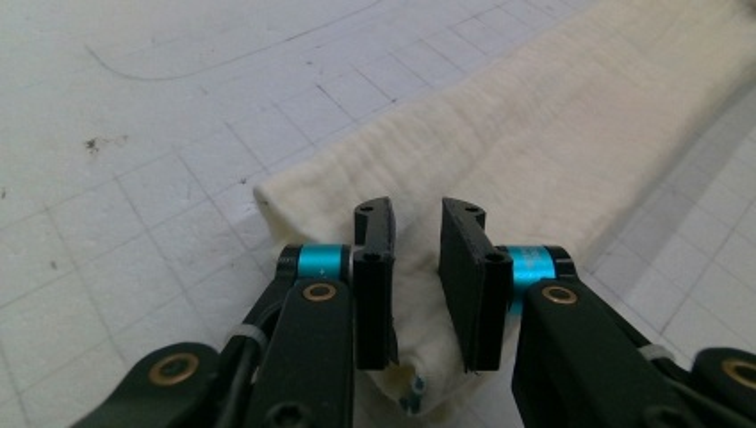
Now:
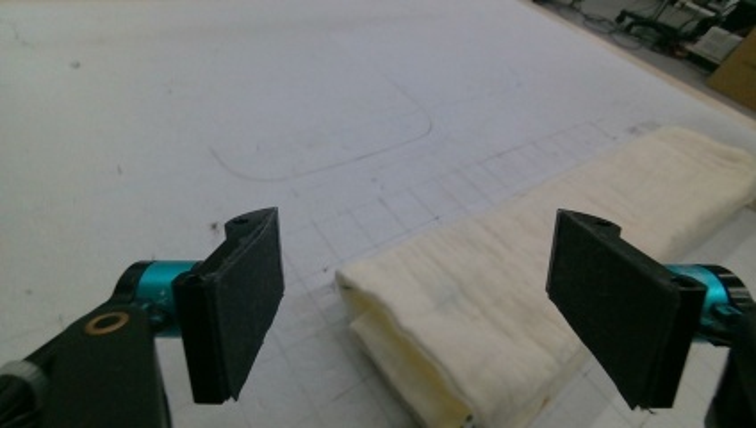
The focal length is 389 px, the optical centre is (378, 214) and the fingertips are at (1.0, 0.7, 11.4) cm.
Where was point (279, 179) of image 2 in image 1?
[181, 75]
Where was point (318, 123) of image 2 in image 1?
[235, 2]
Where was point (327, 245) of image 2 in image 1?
[246, 150]
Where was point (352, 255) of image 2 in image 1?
[279, 160]
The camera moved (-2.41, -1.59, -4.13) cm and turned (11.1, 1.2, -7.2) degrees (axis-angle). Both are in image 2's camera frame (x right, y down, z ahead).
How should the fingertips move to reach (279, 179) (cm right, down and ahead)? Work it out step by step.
In image 1: (181, 75)
Lens distortion: small
With the camera's turn undone = (181, 75) rotated by (-11.1, -1.2, 7.2) degrees = (195, 132)
Shift in x = 195 − 279 = -84 px
Pixels from centre = 195 − 378 = -183 px
Depth = (focal length × move right − pixels from centre × move ahead) / shift = (389 × (-2.41) − (-183) × (-4.13)) / (-84) = (-937.49 − 755.79) / (-84) = -1693.28 / (-84) = 20.2 cm
Right of the camera = (x − centre x) × depth / focal length = (279 − 378) × 20.2 / 389 = -5.1 cm
Down from the camera = (y − centre y) × depth / focal length = (179 − 214) × 20.2 / 389 = -1.8 cm
Offset = (right, down, depth) − fingertips = (-5.1, -1.8, 20.2) − (1.0, 0.7, 11.4) = (-6.1, -2.5, 8.8) cm
Between the fingers? no
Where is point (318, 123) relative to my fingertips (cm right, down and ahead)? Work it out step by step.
In image 1: (235, 2)
Lens distortion: small
With the camera's turn undone = (235, 2) rotated by (-11.1, -1.2, 7.2) degrees = (259, 75)
Shift in x = 259 − 318 = -59 px
Pixels from centre = 259 − 378 = -119 px
Depth = (focal length × move right − pixels from centre × move ahead) / shift = (389 × (-2.41) − (-119) × (-4.13)) / (-59) = (-937.49 − 491.47) / (-59) = -1428.96 / (-59) = 24.2 cm
Right of the camera = (x − centre x) × depth / focal length = (318 − 378) × 24.2 / 389 = -3.7 cm
Down from the camera = (y − centre y) × depth / focal length = (123 − 214) × 24.2 / 389 = -5.7 cm
Offset = (right, down, depth) − fingertips = (-3.7, -5.7, 24.2) − (1.0, 0.7, 11.4) = (-4.7, -6.4, 12.8) cm
Between the fingers? no
